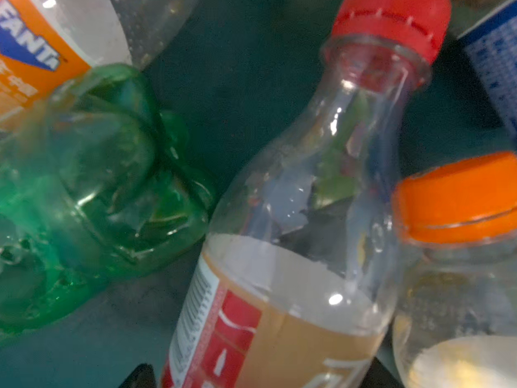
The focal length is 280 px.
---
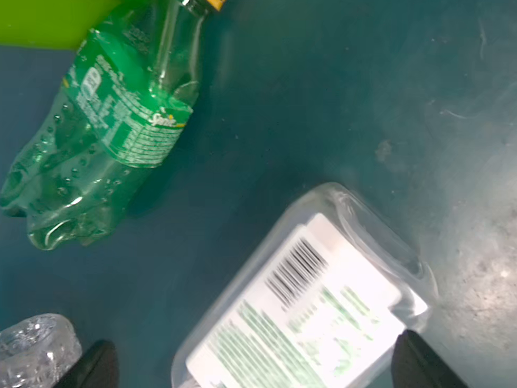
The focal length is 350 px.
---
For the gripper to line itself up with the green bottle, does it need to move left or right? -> left
